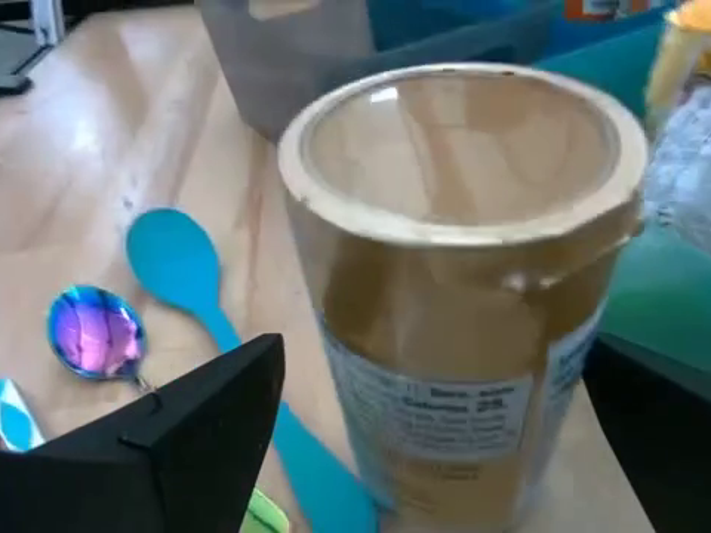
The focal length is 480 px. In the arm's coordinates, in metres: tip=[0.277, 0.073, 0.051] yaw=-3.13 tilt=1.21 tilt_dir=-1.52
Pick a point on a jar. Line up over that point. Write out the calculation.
Jar: at (461, 282)
Going straight down, the gripper lands at: (439, 469)
Error right in the image ~ 0.004 m
Error up in the image ~ -0.024 m (as if seen from straight overhead; perspective puts the point's pixel above the landing spot)
Image right, in the arm's axes = (cos(yaw), sin(yaw)) = (cos(-3.13), sin(-3.13)) = (-1.000, -0.012)
Image up, in the arm's axes = (-sin(yaw), cos(yaw)) = (0.012, -1.000)
Move = error right * image right + error up * image up = 0.004 * (-1.000, -0.012) + (-0.024) * (0.012, -1.000) = (-0.004, 0.024) m
New position = tip + move = (0.277, 0.073) + (-0.004, 0.024) = (0.273, 0.097) m
Distance to move = sqrt((-0.004)**2 + 0.024**2) = 0.024 m
Lined up already (within 0.02 m)? 0.024 >= 0.02, so no
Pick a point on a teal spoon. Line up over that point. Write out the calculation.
Teal spoon: at (208, 302)
Going straight down, the gripper lands at: (439, 469)
Error right in the image ~ -0.089 m
Error up in the image ~ 0.070 m
Image right, in the arm's axes = (cos(yaw), sin(yaw)) = (cos(-3.13), sin(-3.13)) = (-1.000, -0.012)
Image up, in the arm's axes = (-sin(yaw), cos(yaw)) = (0.012, -1.000)
Move = error right * image right + error up * image up = -0.089 * (-1.000, -0.012) + 0.070 * (0.012, -1.000) = (0.090, -0.069) m
New position = tip + move = (0.277, 0.073) + (0.090, -0.069) = (0.367, 0.004) m
Distance to move = sqrt(0.090**2 + (-0.069)**2) = 0.113 m
Lined up already (within 0.02 m)? 0.113 >= 0.02, so no
